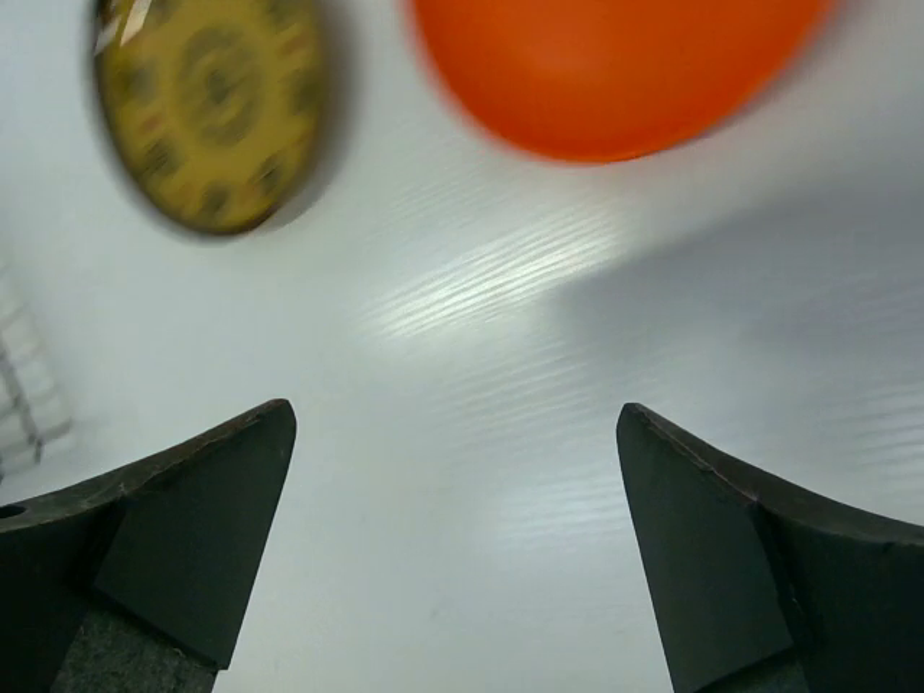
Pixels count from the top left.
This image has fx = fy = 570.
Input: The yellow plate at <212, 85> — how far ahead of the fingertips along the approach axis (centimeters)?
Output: 19.4 centimetres
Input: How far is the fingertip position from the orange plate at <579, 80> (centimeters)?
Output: 13.3 centimetres
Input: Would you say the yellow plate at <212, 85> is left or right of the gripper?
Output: left
